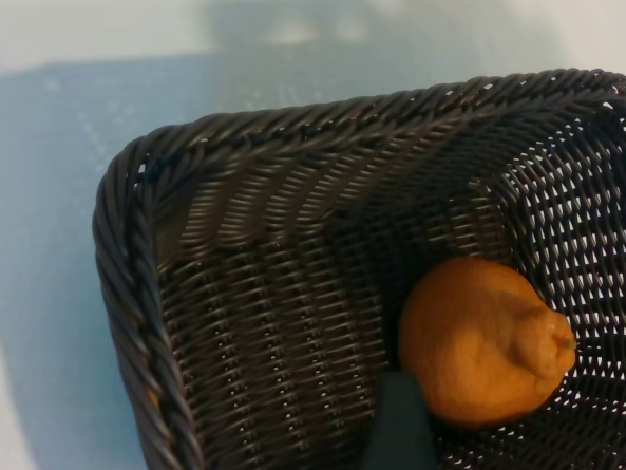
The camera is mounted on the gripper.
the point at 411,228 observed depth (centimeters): 24.5
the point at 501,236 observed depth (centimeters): 27.0
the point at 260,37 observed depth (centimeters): 22.9
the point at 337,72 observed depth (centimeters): 24.4
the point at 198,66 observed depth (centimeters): 21.9
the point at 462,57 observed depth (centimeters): 27.4
